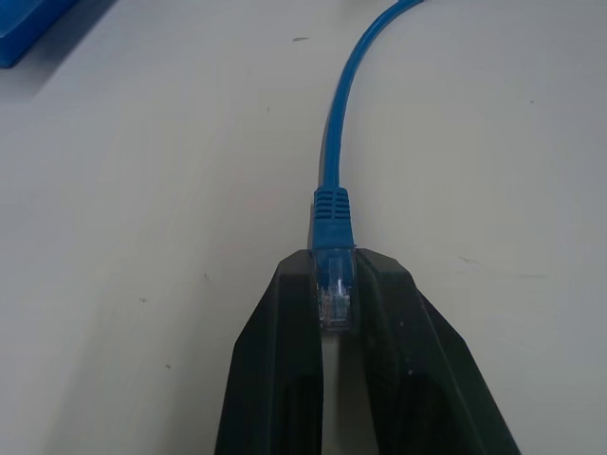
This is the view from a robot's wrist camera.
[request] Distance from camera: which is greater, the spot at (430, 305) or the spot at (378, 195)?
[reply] spot at (378, 195)
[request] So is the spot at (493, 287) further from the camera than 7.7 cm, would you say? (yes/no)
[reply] yes
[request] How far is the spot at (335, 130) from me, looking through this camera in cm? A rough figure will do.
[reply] 12
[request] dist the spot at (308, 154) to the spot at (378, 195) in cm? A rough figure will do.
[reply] 3
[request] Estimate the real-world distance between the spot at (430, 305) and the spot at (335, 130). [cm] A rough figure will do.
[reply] 7
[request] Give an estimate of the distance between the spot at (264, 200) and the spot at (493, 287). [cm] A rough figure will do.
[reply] 7
